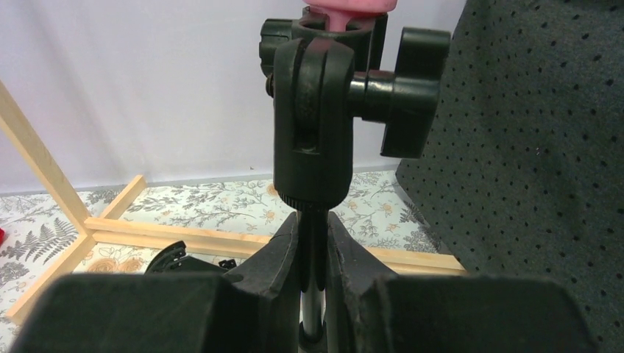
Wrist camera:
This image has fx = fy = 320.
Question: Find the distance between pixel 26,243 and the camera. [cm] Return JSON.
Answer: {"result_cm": 48.4}

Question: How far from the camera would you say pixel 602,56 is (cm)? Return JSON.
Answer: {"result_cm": 21.9}

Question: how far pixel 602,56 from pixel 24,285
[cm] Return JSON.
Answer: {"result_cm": 66.8}

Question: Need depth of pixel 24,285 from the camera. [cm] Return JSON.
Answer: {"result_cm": 42.6}

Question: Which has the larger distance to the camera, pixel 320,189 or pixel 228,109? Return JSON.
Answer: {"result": "pixel 228,109"}

